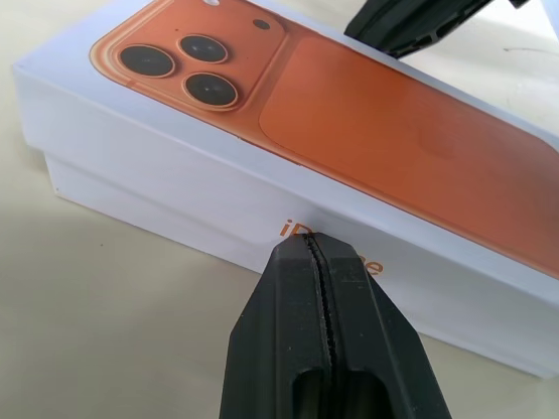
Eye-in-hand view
The point at (202, 81) lies at roughly 10cm from the camera.
The distance between the camera and the point at (259, 184) comes out to 9cm.
Of the point at (238, 41) and the point at (346, 286), the lower depth value goes to the point at (346, 286).
From the viewpoint of this photo, the point at (86, 76) is 9cm away.
By my estimate, the point at (125, 149) is 10cm from the camera.
